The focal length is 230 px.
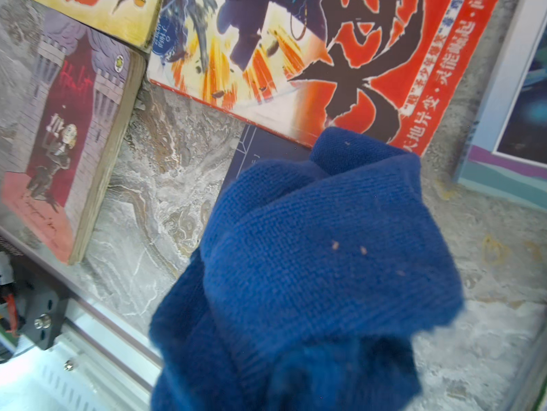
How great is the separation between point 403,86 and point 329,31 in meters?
0.057

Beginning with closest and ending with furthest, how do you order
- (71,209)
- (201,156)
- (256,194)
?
(256,194) → (201,156) → (71,209)

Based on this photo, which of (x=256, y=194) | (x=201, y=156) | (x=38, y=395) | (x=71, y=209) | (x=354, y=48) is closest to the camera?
(x=256, y=194)

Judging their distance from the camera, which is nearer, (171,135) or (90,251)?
(171,135)

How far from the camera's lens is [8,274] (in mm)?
250

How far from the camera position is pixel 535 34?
0.130 m

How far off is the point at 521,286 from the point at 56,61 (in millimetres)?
415

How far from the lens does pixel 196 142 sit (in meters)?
0.193

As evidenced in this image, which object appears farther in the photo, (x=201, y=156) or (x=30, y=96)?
(x=30, y=96)

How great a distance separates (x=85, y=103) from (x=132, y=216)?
0.108m

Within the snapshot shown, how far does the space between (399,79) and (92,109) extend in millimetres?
252

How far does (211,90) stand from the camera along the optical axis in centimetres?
17.1

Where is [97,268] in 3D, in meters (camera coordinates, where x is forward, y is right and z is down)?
(0.229, -0.179, 0.060)

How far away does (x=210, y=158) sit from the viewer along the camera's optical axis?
0.191 metres

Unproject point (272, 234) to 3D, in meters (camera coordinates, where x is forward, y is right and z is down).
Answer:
(0.062, 0.000, 0.007)

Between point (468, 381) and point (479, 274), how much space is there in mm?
65

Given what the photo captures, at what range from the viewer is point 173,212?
0.665 ft

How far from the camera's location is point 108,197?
22.1cm

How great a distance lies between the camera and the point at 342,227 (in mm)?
63

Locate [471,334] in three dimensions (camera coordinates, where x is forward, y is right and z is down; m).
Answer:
(0.149, 0.125, 0.076)

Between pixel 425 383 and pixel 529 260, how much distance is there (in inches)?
3.78

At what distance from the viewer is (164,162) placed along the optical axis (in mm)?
203

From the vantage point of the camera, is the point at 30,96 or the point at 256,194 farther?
the point at 30,96
